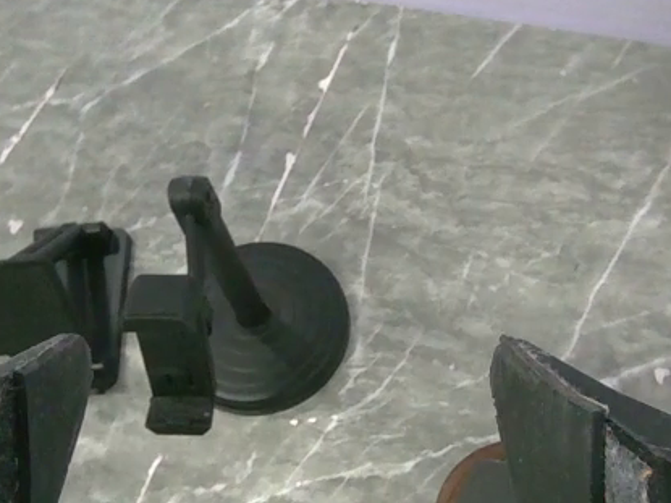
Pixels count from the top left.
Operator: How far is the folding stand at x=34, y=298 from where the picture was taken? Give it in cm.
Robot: 37.8
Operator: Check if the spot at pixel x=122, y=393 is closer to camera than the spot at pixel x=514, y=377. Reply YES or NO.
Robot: NO
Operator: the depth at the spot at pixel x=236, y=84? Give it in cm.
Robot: 54.8
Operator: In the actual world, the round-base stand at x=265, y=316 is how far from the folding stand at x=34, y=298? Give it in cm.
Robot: 13.1
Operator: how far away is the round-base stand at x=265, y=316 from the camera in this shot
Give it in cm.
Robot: 42.0
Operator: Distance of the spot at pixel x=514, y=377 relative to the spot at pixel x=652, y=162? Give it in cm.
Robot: 38.5
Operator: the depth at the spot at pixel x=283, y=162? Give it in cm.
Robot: 50.3
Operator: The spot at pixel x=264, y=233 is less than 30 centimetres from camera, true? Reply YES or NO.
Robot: NO
